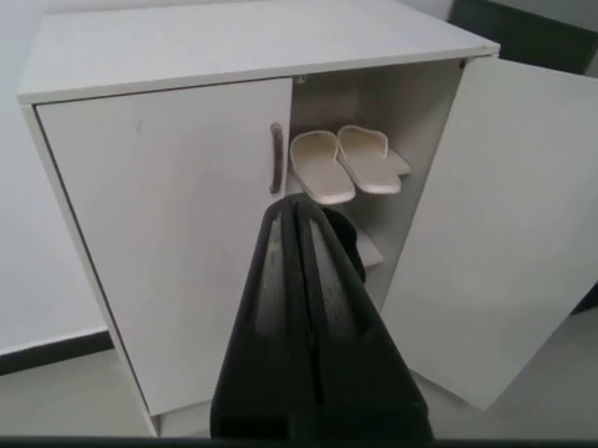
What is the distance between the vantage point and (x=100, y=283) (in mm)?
541

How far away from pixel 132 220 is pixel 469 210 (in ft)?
1.723

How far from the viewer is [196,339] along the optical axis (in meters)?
0.709

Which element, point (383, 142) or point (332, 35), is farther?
point (383, 142)

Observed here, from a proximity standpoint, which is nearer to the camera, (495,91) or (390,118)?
(495,91)

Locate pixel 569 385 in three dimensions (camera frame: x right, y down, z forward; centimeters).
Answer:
(76.2, 45.7, 122.0)

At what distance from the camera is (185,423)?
953 millimetres

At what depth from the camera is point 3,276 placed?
2.722 feet

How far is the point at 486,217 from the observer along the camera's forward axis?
0.689 m

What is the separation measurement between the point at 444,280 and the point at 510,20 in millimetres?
476

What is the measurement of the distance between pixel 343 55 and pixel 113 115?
10.67 inches

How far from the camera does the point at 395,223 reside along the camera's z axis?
2.756 ft

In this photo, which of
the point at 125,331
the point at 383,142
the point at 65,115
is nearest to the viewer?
the point at 65,115

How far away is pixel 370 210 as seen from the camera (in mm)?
922

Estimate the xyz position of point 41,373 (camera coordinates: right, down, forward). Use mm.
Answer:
(-677, 396, 1003)

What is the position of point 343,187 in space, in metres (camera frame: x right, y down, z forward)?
(0.068, -0.059, 0.665)

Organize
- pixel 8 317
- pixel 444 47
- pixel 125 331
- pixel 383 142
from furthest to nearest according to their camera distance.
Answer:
pixel 8 317, pixel 383 142, pixel 125 331, pixel 444 47

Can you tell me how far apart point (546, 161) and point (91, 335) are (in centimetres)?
105.4

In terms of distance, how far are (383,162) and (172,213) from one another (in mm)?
388

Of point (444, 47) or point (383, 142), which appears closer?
point (444, 47)

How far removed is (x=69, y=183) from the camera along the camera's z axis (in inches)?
17.21

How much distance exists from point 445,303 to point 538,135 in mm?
367

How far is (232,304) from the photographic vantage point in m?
0.686
